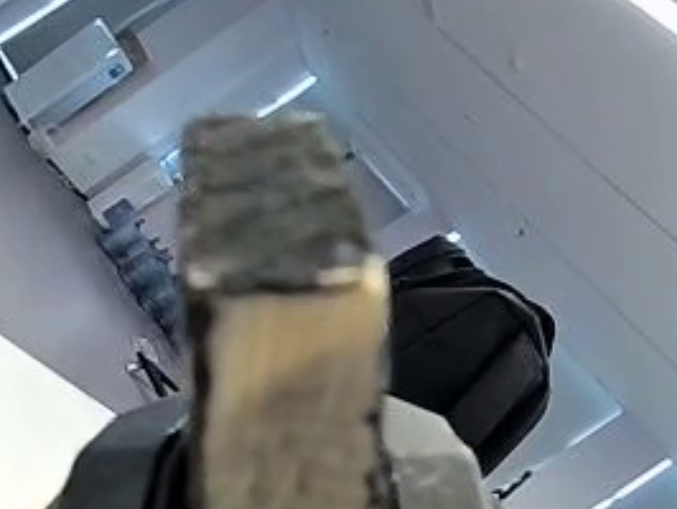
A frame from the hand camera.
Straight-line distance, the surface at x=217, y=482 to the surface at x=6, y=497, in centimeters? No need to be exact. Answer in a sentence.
The actual distance between the surface at x=217, y=482 and the surface at x=6, y=497 is close to 46 cm.
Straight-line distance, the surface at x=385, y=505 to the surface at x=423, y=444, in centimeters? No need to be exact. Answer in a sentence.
The actual distance between the surface at x=385, y=505 and the surface at x=423, y=444 is close to 1 cm.
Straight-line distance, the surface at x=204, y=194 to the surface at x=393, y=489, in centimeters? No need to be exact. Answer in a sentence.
The actual distance between the surface at x=204, y=194 and the surface at x=393, y=489 is close to 3 cm.
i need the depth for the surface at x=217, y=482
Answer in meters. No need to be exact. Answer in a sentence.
The camera sees the surface at x=217, y=482 at a depth of 0.06 m.
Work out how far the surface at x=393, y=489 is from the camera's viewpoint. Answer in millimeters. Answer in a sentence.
The z-distance from the camera to the surface at x=393, y=489 is 68 mm.
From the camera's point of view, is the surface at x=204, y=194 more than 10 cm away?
no
